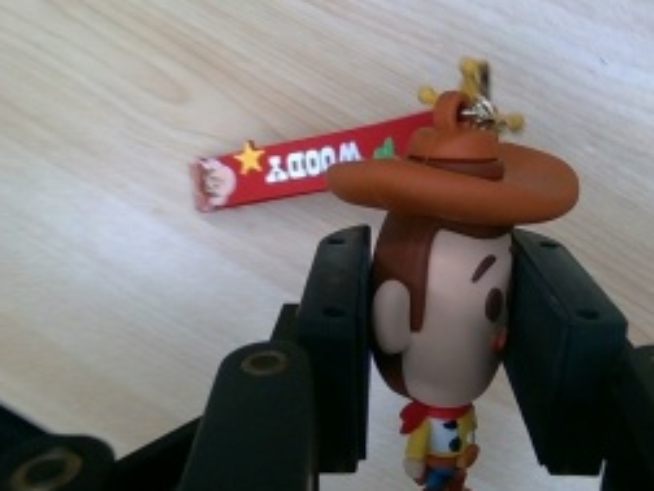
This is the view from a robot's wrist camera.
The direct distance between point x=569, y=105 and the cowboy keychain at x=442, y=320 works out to 12.3 cm.
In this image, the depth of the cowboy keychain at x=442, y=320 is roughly 8.8 cm.
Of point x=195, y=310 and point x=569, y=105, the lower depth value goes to point x=569, y=105.
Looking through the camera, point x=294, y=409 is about 6.5 cm away.
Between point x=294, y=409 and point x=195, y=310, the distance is 15.1 cm.
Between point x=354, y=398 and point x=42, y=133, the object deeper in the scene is point x=42, y=133.
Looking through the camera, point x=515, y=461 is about 18.8 cm away.
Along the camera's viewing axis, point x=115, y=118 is 21.2 cm out.
